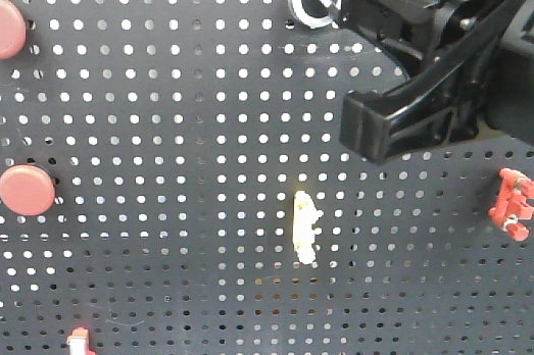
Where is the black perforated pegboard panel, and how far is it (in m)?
(136, 234), 0.408 m
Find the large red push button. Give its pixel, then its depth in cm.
(27, 190), 36.4 cm
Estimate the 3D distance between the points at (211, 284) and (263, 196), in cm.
9.1
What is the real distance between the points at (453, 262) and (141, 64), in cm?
30.3
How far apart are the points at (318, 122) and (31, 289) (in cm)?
27.3
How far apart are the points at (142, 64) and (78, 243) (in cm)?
15.1
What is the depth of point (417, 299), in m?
0.446
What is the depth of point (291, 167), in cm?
38.7
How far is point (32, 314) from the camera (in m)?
0.439
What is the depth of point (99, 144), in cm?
37.3
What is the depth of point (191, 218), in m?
0.405
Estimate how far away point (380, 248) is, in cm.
42.3
